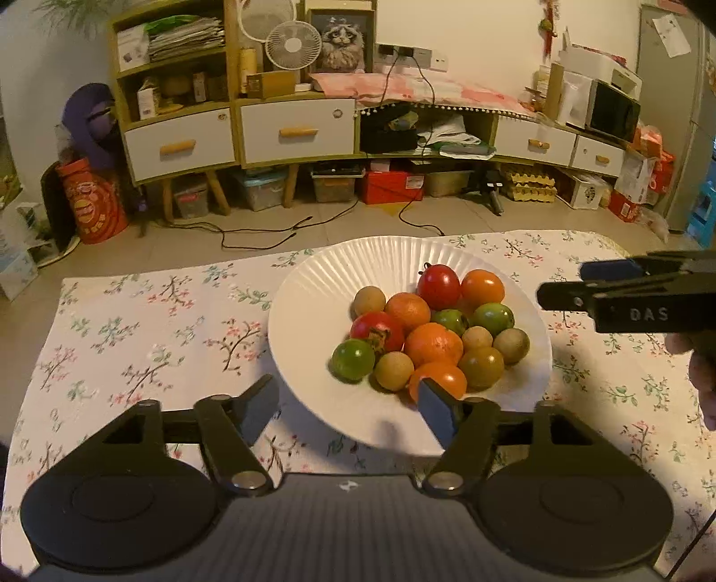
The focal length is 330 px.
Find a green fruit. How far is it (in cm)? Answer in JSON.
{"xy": [352, 359], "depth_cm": 20.9}
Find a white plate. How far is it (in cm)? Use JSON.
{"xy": [313, 314], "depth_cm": 25.4}
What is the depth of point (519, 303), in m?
0.256
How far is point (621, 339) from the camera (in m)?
0.266
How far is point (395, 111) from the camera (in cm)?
95.3
